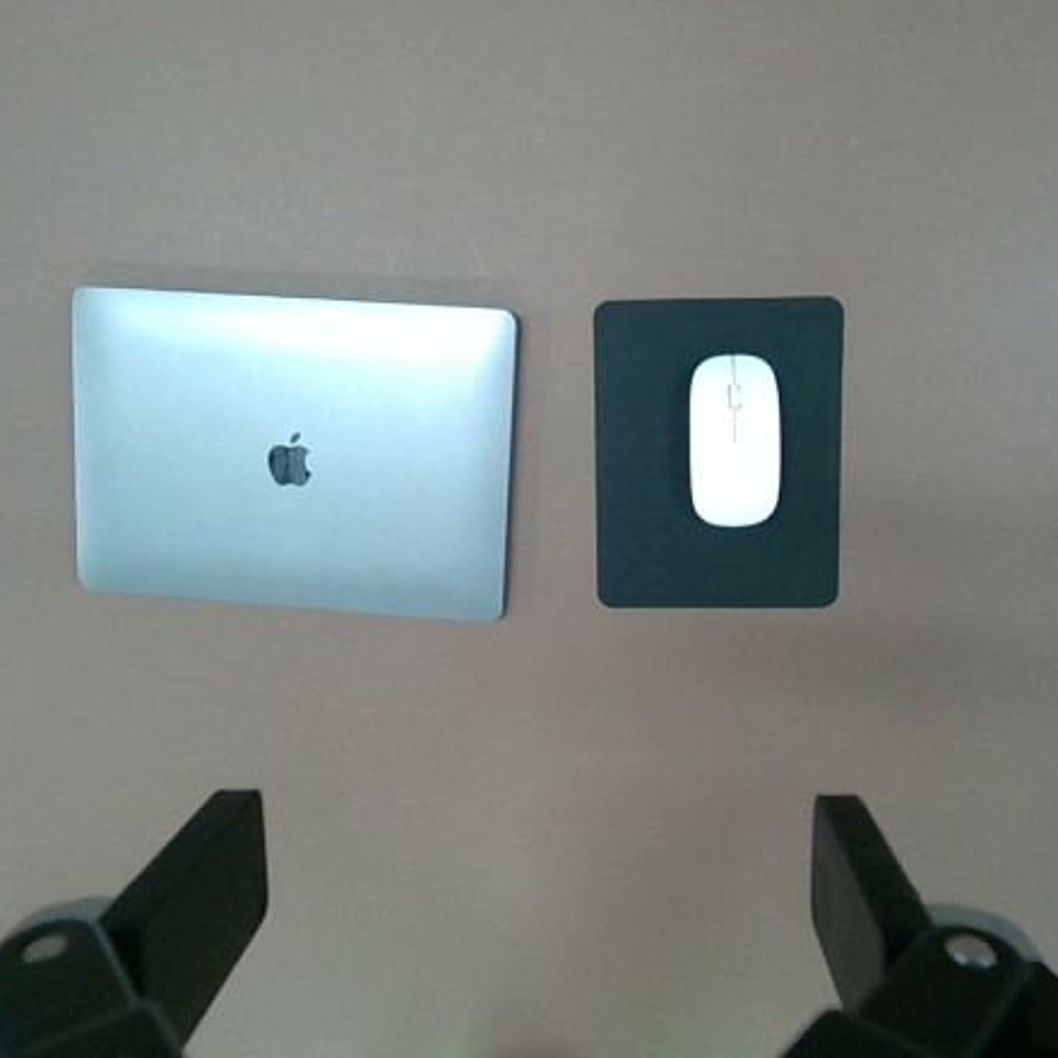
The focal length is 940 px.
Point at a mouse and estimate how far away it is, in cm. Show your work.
Pixel: (736, 397)
Opposite edges: (735, 354), (735, 527)
Size in pixels = 527 - 354 = 173 px
Actual size ~ 11.2 cm
Distance from the camera = focal length * actual size / size in pixels = 940 * 11.2 / 173 = 60.9 cm
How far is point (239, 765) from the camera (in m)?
0.679
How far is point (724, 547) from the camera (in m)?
0.638
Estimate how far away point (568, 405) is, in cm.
63.0
